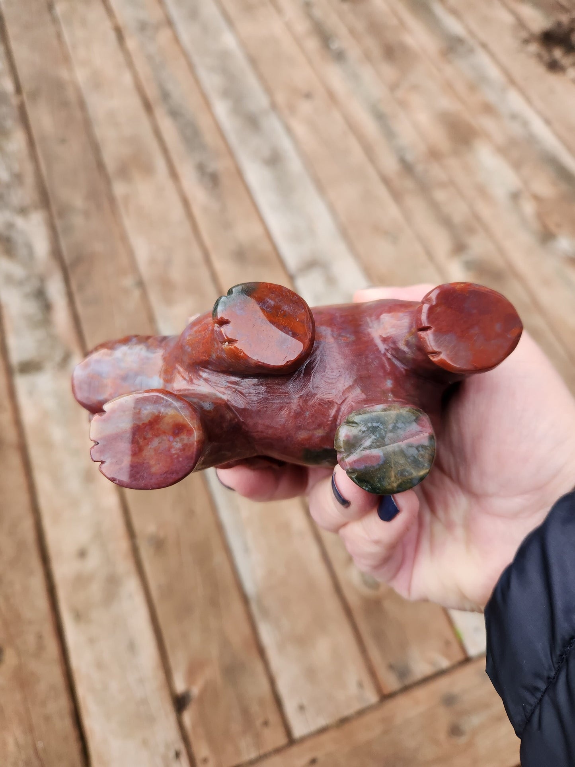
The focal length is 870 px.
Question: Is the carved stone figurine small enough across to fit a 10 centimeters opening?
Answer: Yes

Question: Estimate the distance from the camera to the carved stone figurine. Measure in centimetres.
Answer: 23.6 centimeters

